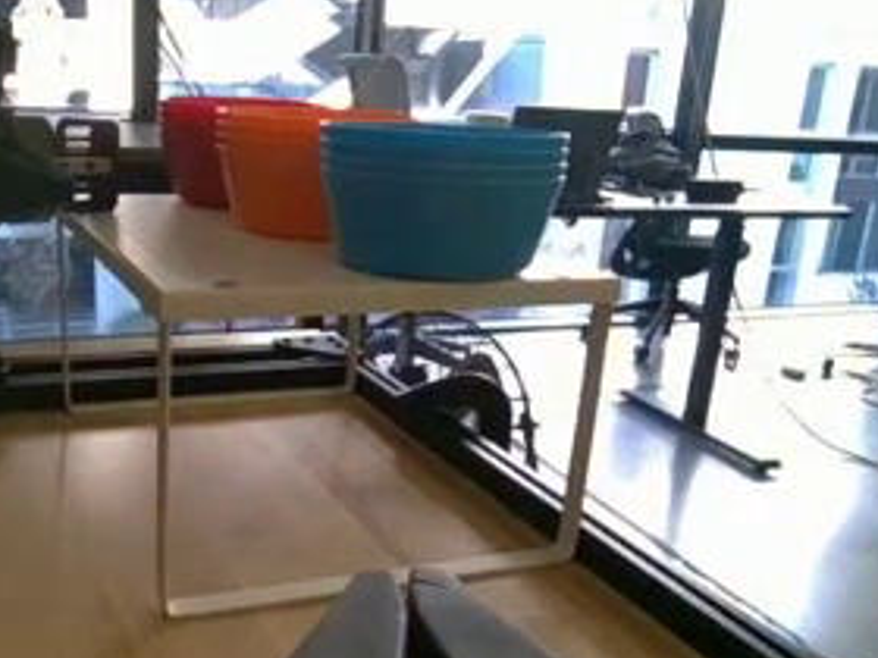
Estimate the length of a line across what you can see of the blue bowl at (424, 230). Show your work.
Actual span ~ 9.9 cm
Edges: (332, 222), (542, 228)
Apparent span = sqrt((542 - 332)**2 + (228 - 222)**2) = 210 px
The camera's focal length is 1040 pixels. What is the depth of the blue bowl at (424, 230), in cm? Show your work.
Distance from the camera = focal length * actual span / apparent span = 1040 * 9.9 / 210 = 49.0 cm
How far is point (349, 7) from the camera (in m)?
3.350
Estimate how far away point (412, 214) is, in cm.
47.0
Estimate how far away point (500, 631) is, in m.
0.090
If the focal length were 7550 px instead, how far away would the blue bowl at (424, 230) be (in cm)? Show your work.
Distance from the camera = focal length * actual span / apparent span = 7550 * 9.9 / 210 = 355.9 cm
